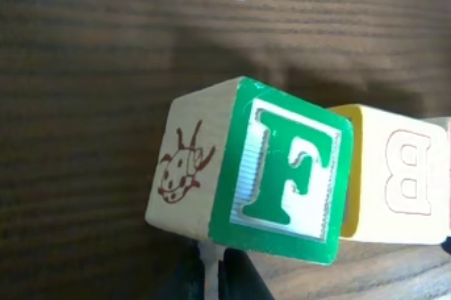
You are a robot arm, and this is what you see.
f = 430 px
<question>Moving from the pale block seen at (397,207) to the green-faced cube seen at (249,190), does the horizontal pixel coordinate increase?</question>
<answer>no</answer>
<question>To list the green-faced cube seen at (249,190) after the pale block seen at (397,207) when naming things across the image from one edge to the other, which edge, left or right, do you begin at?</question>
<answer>right</answer>
